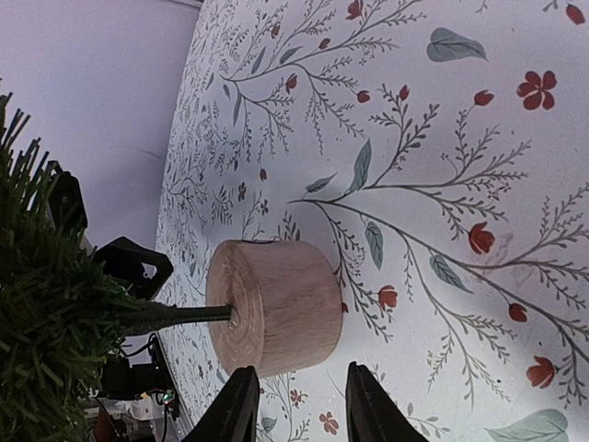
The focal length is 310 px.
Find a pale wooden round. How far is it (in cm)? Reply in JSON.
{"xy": [279, 284], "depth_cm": 14.8}
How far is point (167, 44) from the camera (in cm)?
57.1
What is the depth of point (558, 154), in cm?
7.9
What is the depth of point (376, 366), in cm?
14.0
